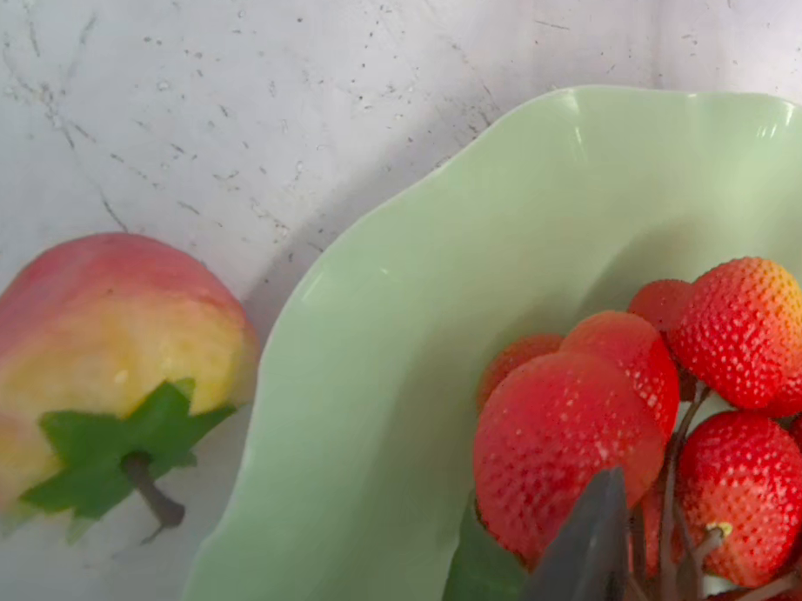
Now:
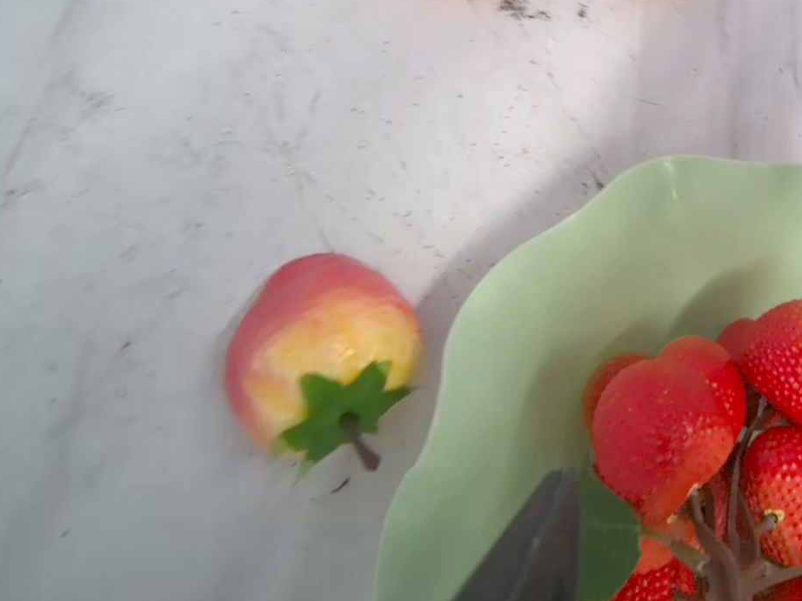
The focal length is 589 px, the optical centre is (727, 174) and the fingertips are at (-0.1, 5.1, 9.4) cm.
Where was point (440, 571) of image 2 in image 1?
out of view
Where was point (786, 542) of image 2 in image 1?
[735, 559]
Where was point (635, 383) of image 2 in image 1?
[529, 391]
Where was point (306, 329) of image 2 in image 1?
[51, 347]
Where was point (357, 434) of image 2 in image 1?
[152, 479]
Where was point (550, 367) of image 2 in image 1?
[425, 364]
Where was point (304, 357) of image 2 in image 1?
[47, 388]
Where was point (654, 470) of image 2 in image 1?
[553, 513]
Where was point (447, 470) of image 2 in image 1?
[292, 516]
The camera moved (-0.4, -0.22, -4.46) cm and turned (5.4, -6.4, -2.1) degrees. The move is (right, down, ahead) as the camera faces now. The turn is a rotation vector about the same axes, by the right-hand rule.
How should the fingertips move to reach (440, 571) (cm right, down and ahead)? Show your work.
Same point in image 1: out of view, so can't triangulate
Depth: about 18.2 cm
Right of the camera: about -8.9 cm
Down from the camera: about 11.5 cm
From the fingertips = (right, down, depth) - fingertips = (-8.9, 11.5, 18.2) - (-0.1, 5.1, 9.4) = (-8.8, 6.4, 8.8) cm
Would closing now pinch that exact spot? no
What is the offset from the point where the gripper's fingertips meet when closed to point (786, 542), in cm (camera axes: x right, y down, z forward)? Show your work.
Same point in image 1: (735, 559)
Lens distortion: small
Corrected for the turn = (735, 559) rotated by (-5.4, 6.4, 2.1) degrees = (788, 648)
Shift in y = 648 - 542 = 106 px
Pixels from centre = 648 - 174 = 474 px
Depth = (focal length * move down - pixels from centre * move ahead) / shift = (589 * (-0.22) - 474 * (-4.46)) / 106 = (-129.58 - (-2114.04)) / 106 = 1984.46 / 106 = 18.7 cm
Right of the camera: about 1.9 cm
Down from the camera: about 10.9 cm
From the fingertips = (right, down, depth) - fingertips = (1.9, 10.9, 18.7) - (-0.1, 5.1, 9.4) = (2.0, 5.8, 9.3) cm
Would closing now pinch that exact spot? no
